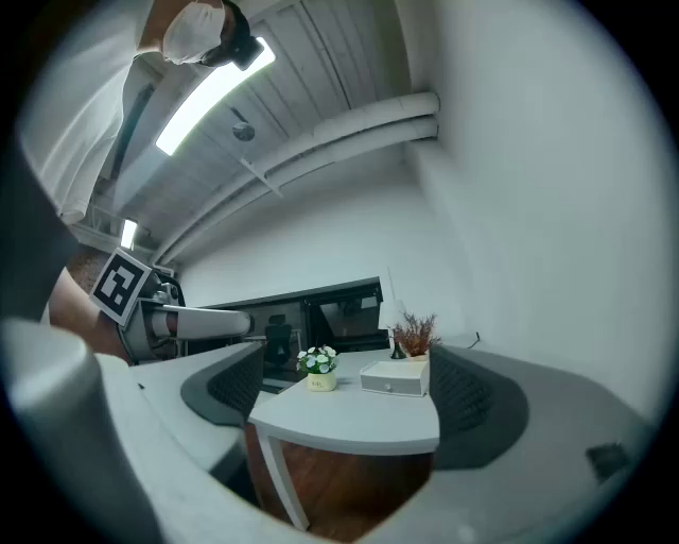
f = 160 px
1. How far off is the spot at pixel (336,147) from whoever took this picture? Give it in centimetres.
113.3 cm
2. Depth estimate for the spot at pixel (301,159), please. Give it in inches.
48.2 in
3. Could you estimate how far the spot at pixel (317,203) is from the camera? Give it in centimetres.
175.0 cm
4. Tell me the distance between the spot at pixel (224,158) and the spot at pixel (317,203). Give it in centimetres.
107.1 cm
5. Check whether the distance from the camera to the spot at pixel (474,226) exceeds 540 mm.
yes
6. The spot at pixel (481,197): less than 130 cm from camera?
yes
